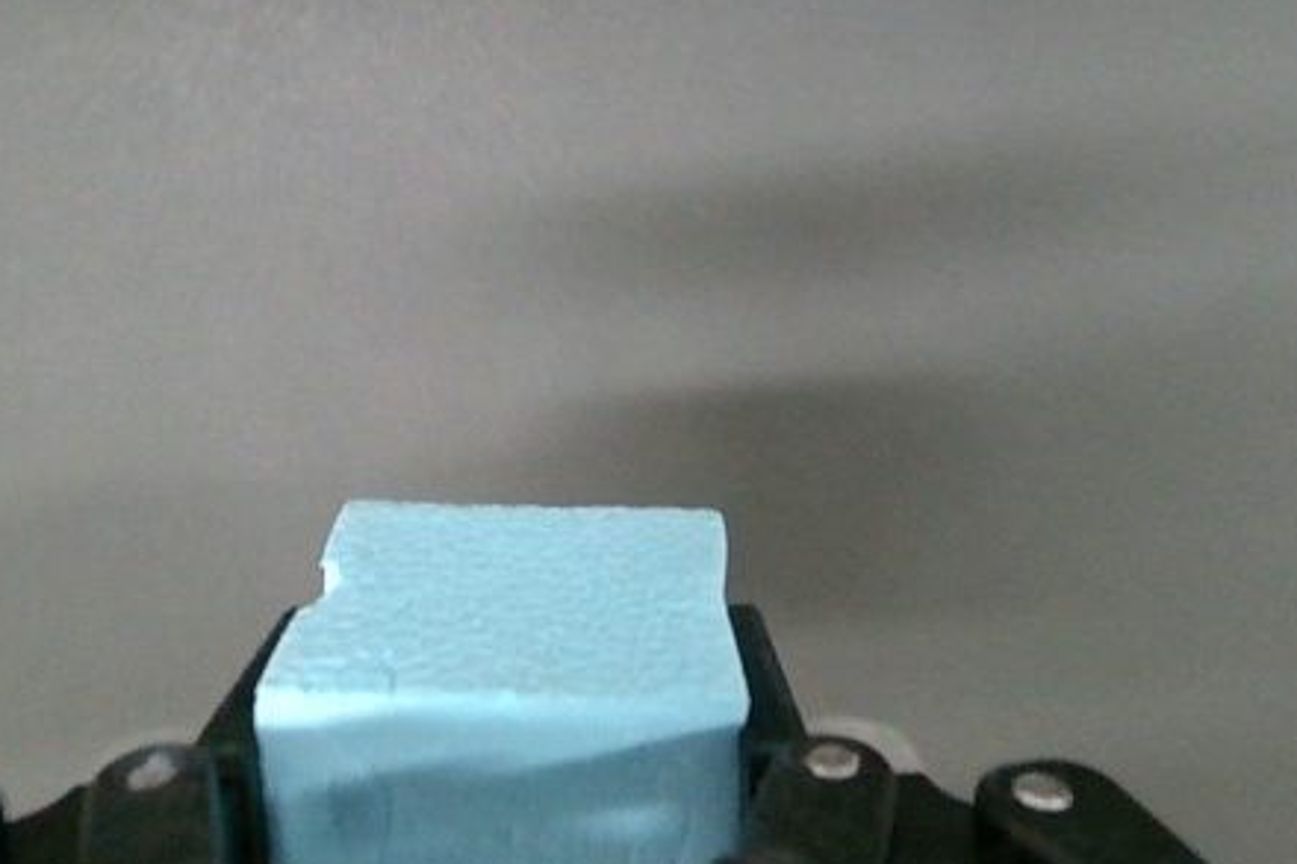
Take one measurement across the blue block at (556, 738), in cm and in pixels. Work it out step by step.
Actual span: about 5.1 cm
Endpoints: (260, 738), (738, 738)
Span in pixels = 738 - 260 = 478 px
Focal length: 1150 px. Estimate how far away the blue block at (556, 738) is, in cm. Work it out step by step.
Distance = focal length * actual span / span in pixels = 1150 * 5.1 / 478 = 12.3 cm
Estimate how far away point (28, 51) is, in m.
0.30
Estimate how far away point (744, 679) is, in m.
0.13
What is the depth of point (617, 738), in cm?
11.9
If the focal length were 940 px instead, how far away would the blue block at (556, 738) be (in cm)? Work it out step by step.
Distance = focal length * actual span / span in pixels = 940 * 5.1 / 478 = 10.0 cm
